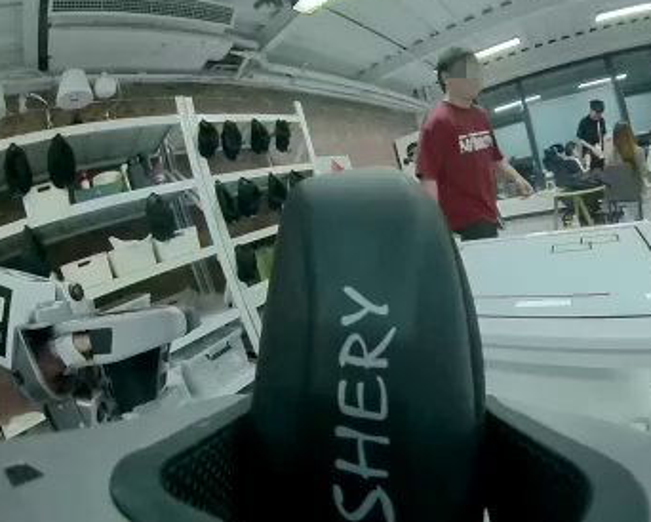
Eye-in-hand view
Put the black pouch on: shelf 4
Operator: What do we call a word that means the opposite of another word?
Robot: A word that means the opposite of another word is called an antonym.
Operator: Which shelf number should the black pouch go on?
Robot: Shelf 4
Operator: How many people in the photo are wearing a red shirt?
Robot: There is one person wearing a red shirt.
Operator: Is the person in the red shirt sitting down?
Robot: No, the person in the red shirt is on their feet.
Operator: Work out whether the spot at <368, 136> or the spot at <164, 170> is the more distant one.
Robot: spot at <368, 136>
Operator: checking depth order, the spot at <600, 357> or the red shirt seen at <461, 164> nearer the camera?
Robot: spot at <600, 357>
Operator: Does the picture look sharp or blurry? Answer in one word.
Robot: Blurry
